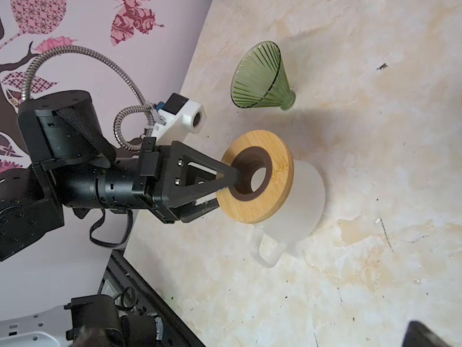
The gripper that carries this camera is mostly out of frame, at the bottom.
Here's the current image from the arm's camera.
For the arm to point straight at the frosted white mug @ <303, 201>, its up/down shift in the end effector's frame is 10 centimetres down.
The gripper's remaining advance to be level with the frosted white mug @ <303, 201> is 23 centimetres.
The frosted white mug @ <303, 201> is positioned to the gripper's right.
